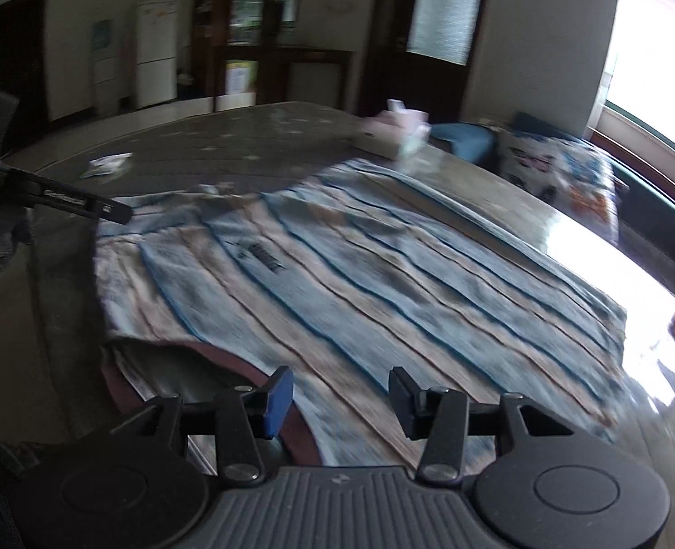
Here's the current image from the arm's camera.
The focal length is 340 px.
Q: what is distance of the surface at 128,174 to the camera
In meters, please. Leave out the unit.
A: 0.397
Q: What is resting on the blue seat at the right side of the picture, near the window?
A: A patterned cushion
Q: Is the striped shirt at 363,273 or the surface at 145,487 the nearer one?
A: surface at 145,487
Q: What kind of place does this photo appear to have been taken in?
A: It appears to be a room in a home, with a window, a door and a blue seat.
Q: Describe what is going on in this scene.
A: A striped garment is spread out on a large table, with its open end facing the black gripper at the bottom of the view. Another dark gripper or arm reaches in from the left, near the garment's edge. Behind the table are a blue seat, a bright window and a dark door.
